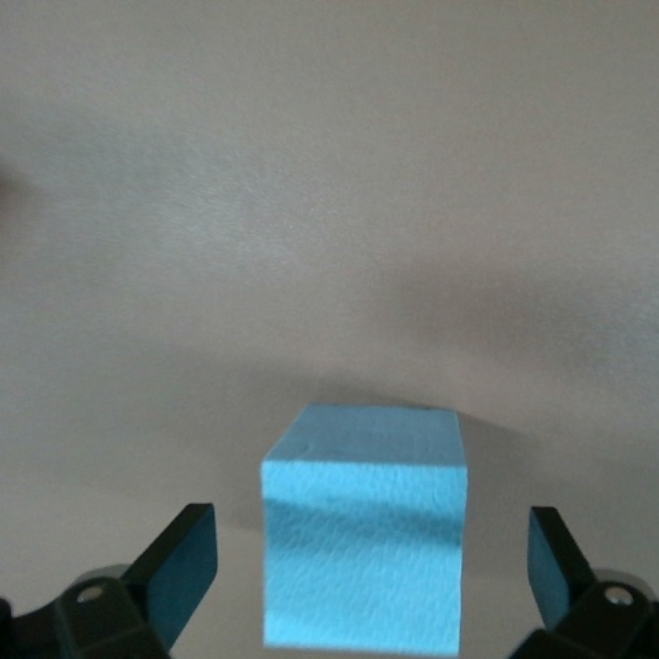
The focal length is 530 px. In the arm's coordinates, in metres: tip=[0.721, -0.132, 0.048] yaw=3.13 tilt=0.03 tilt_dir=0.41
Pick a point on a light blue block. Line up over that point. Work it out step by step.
Light blue block: pixel (364, 551)
Going straight down, the gripper lands at: (371, 536)
Gap right in the picture ≈ -0.001 m
Gap up in the picture ≈ 0.000 m
Picture right, in the arm's axes = (cos(yaw), sin(yaw)) = (cos(3.13), sin(3.13)) = (-1.000, 0.012)
Picture up, in the arm's axes = (-sin(yaw), cos(yaw)) = (-0.012, -1.000)
Move = gap right × picture right + gap up × picture up = -0.001 × (-1.000, 0.012) + 0.000 × (-0.012, -1.000) = (0.001, 0.000) m
New position = tip + move = (0.721, -0.132) + (0.001, 0.000) = (0.722, -0.132) m
Distance to move = √(0.001² + 0.000²) = 0.001 m
Lined up already (within 0.02 m)? 0.001 < 0.02, so yes
